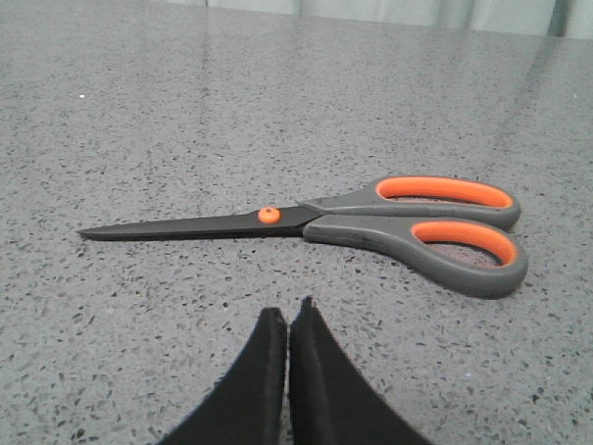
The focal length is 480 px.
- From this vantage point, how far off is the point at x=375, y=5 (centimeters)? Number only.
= 54.4
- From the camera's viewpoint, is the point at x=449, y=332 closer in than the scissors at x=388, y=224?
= Yes.
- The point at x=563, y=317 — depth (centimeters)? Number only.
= 19.5
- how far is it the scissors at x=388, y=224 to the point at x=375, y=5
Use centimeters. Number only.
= 41.2
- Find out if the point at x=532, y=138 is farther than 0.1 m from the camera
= Yes.
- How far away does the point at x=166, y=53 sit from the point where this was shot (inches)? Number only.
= 15.9
